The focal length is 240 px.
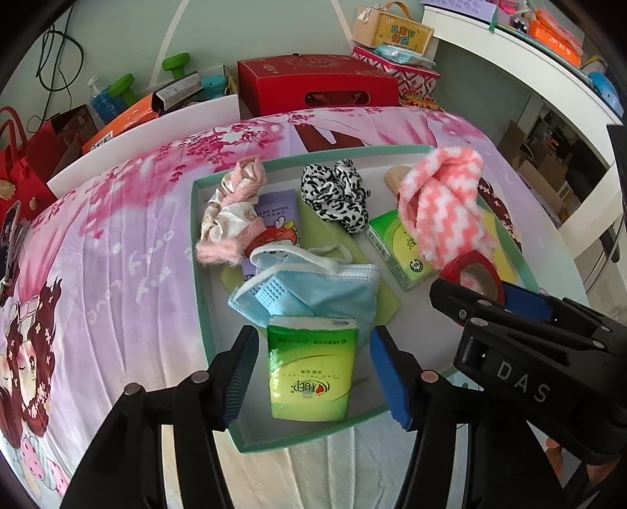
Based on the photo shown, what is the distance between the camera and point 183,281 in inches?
7.24

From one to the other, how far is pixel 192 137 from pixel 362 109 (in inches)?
11.39

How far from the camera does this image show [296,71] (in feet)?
1.17

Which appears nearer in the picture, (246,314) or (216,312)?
(246,314)

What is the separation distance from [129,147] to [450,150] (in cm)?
44.4

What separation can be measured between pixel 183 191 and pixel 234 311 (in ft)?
0.54

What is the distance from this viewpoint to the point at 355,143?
29.0 cm

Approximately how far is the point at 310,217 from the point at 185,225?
0.12 meters

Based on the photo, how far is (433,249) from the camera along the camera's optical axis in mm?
159

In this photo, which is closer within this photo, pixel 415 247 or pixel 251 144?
pixel 415 247

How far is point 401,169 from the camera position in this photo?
248 millimetres

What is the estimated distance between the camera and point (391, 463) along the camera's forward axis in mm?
124

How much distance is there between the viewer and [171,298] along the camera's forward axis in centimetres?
17.6

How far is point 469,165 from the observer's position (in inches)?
5.94

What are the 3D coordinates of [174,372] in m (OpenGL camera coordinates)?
(-0.103, -0.077, -0.147)

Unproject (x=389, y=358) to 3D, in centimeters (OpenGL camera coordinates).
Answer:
(3.1, -3.5, -8.9)

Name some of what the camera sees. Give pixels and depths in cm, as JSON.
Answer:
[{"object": "bed", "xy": [118, 243], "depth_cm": 19.8}, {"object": "red box", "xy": [314, 84], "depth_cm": 36.8}, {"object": "tray", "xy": [215, 307], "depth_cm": 17.3}]

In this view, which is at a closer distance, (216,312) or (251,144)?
(216,312)
